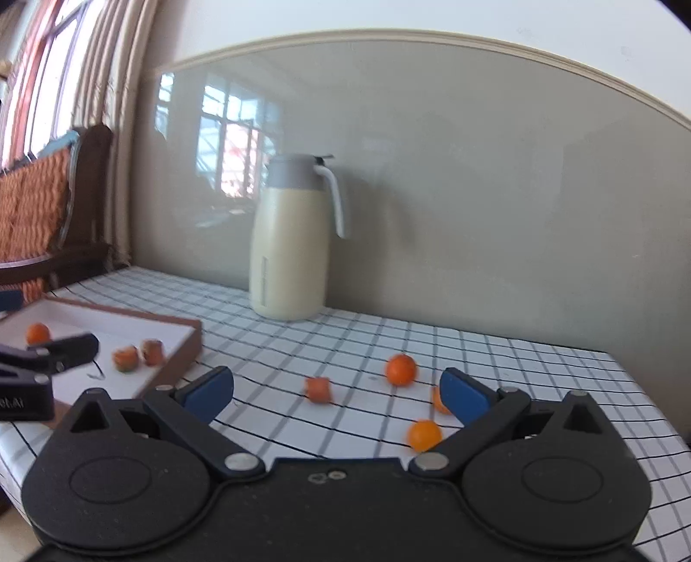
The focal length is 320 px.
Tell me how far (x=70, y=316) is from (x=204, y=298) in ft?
0.89

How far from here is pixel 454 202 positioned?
0.54 metres

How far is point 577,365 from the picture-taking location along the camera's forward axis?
43.9 centimetres

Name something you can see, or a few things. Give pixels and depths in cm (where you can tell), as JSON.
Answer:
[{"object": "orange", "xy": [38, 333]}, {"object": "checked bench", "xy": [518, 359], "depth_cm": 46.2}, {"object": "white tray", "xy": [130, 331], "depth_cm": 39.3}]

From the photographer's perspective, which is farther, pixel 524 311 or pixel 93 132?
pixel 93 132

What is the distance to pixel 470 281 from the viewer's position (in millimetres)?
567

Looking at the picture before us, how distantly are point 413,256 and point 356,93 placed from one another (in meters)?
0.34

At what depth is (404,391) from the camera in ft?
1.22

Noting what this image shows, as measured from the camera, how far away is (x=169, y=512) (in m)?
0.04

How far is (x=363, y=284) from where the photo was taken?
0.63m

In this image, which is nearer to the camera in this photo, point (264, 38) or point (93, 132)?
point (264, 38)

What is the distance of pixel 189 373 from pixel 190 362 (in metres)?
0.01

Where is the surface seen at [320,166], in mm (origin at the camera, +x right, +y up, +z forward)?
(-27, 201, 482)

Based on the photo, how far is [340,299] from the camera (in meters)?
0.65

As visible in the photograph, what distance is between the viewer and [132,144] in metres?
0.71

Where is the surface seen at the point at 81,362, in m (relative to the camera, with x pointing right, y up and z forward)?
(-0.145, -0.039, 0.138)

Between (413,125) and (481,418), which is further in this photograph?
(413,125)
